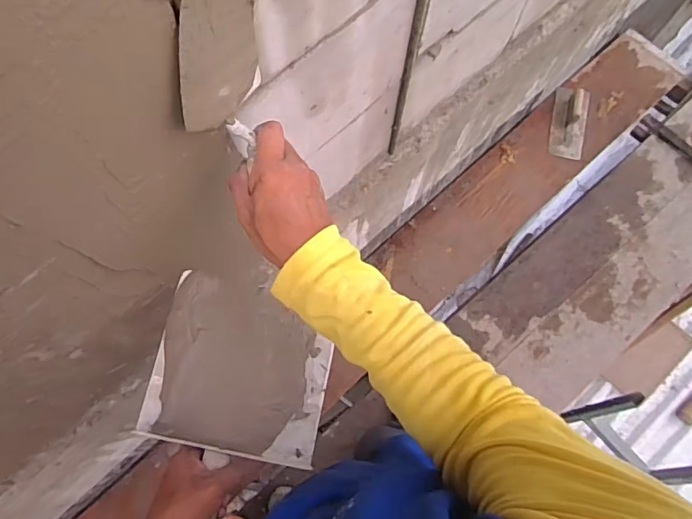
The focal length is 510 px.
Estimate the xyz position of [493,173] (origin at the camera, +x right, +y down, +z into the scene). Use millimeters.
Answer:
(475, -279, 1677)

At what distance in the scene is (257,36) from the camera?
43.9cm

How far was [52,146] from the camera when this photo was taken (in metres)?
0.36

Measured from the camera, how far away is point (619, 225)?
5.279 ft

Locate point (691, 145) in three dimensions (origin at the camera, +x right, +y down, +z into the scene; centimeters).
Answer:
(108.8, -35.9, 167.1)

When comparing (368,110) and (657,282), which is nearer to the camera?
(368,110)

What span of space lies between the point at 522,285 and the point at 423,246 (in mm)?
312

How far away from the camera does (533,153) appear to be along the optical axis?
1.72 m

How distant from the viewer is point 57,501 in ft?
3.32

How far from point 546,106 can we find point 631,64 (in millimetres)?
343

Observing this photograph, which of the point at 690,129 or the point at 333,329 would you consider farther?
the point at 690,129

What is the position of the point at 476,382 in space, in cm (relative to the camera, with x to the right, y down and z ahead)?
(10.9, 10.3, 43.4)

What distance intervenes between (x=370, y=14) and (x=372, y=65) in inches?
3.65

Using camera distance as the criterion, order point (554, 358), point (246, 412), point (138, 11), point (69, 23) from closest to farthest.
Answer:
point (69, 23)
point (138, 11)
point (246, 412)
point (554, 358)

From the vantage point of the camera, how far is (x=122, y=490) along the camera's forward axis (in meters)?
1.38

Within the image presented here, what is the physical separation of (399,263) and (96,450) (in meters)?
0.98

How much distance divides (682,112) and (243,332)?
172.2 centimetres

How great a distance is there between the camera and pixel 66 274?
486 mm

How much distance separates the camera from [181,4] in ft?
1.16

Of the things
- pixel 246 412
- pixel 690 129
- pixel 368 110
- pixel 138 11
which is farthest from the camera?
pixel 690 129

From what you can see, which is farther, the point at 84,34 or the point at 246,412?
the point at 246,412

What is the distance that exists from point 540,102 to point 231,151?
4.874ft

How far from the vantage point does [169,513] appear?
51.0 cm
